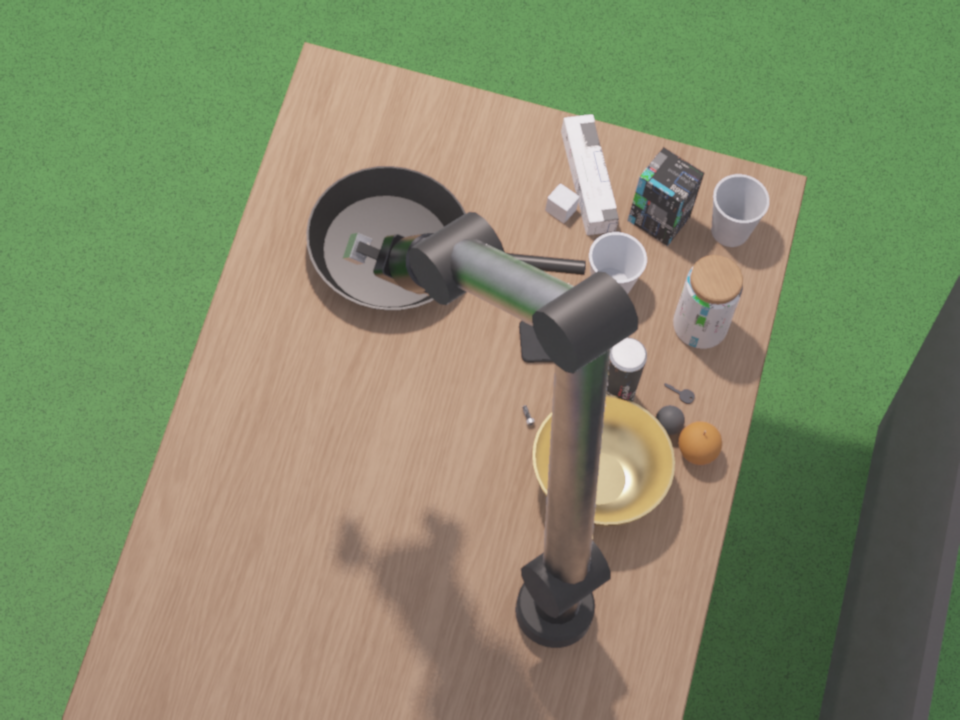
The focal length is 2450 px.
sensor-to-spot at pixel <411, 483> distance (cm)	340
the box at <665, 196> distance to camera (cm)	352
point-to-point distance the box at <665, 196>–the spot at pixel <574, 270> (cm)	17
